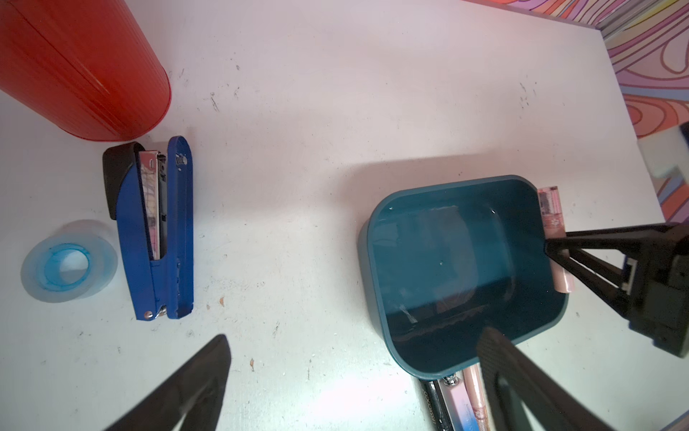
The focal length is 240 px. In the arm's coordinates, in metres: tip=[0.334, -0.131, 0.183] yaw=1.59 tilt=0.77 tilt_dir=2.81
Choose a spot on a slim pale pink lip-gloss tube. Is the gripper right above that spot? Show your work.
Slim pale pink lip-gloss tube: at (549, 195)
Spot straight below the gripper: (294, 303)
Error right in the picture ≈ 0.249 m
Error up in the picture ≈ 0.102 m
Picture right, in the arm's axes = (cos(yaw), sin(yaw)) = (cos(1.59), sin(1.59)) = (-0.019, 1.000)
Picture up, in the arm's axes = (-sin(yaw), cos(yaw)) = (-1.000, -0.019)
Move = error right × picture right + error up × picture up = 0.249 × (-0.019, 1.000) + 0.102 × (-1.000, -0.019) = (-0.107, 0.247) m
Goal = tip + move = (0.334, -0.131) + (-0.107, 0.247) = (0.227, 0.116) m
Length of the move = √((-0.107)² + 0.247²) = 0.269 m
Lined up (within 0.02 m)? 0.269 ≥ 0.02, so no
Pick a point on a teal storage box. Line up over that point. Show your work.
Teal storage box: at (455, 262)
Spot straight below the gripper: (294, 303)
Error right in the picture ≈ 0.206 m
Error up in the picture ≈ 0.041 m
Picture right, in the arm's axes = (cos(yaw), sin(yaw)) = (cos(1.59), sin(1.59)) = (-0.019, 1.000)
Picture up, in the arm's axes = (-sin(yaw), cos(yaw)) = (-1.000, -0.019)
Move = error right × picture right + error up × picture up = 0.206 × (-0.019, 1.000) + 0.041 × (-1.000, -0.019) = (-0.045, 0.205) m
Goal = tip + move = (0.334, -0.131) + (-0.045, 0.205) = (0.289, 0.074) m
Length of the move = √((-0.045)² + 0.205²) = 0.210 m
Lined up before the move (within 0.02 m)? 0.210 ≥ 0.02, so no
